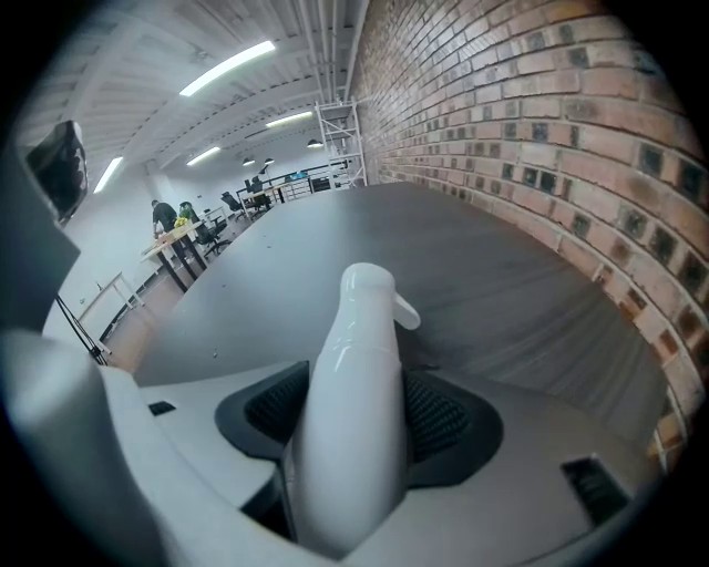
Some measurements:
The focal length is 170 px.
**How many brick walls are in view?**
There is one brick wall in view.

**Tell me how far into the scene the point at (290, 214) sits, measured from the camera. Use centimetres.**
Around 62.6 cm.

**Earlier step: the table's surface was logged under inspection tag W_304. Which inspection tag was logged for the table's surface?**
Inspection tag W_304.

**Work out how far the bottle at (352, 411) is from the camera's viewpoint. Use centimetres.**
Around 6.5 cm.

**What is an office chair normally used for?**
It is normally used for sitting on while working at a desk.

**What is the true 3D distance from the point at (334, 263) to the bottle at (352, 411), in centimetres?**
Around 23.7 cm.

**In this picture, how far from the camera is the point at (369, 307), in centimetres?**
Around 11.2 cm.

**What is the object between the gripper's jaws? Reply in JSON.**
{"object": "white spray bottle"}

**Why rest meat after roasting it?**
Resting lets the juices settle back through the meat, so less is lost when it is carved.

